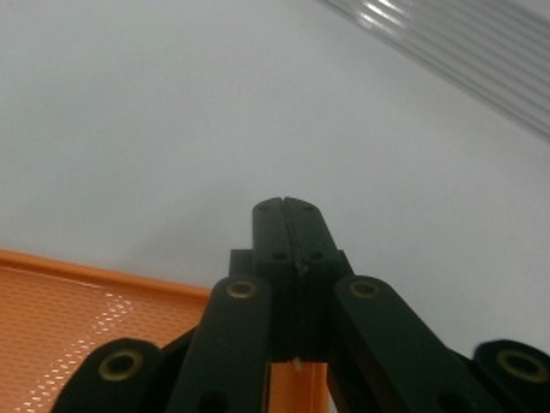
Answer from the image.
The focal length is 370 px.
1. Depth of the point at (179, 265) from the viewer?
120 mm
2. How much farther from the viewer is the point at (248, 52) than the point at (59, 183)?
48 mm
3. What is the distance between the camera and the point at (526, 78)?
205 mm
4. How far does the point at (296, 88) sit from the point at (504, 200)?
100 mm
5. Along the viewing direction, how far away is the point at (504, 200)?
164 mm
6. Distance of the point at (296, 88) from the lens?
167 mm
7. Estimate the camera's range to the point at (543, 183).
174 mm
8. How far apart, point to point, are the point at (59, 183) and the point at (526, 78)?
229 mm
